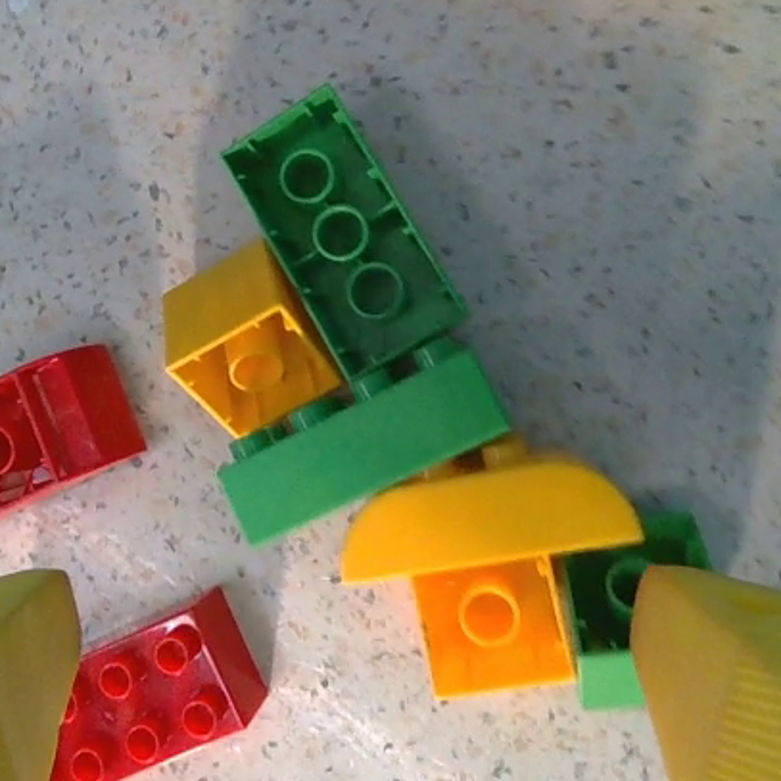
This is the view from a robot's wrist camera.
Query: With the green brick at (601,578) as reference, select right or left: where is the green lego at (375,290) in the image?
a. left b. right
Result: a. left
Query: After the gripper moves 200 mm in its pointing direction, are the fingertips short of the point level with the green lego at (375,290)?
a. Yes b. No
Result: b. No
